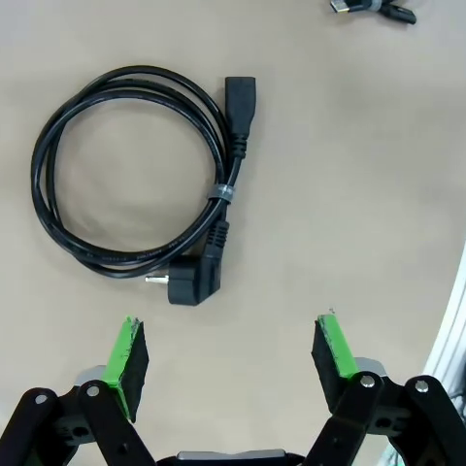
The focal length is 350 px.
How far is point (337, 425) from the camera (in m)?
0.080
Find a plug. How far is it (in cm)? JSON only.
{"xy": [193, 279], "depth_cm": 23.9}
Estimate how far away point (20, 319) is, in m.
0.264
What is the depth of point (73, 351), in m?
0.272
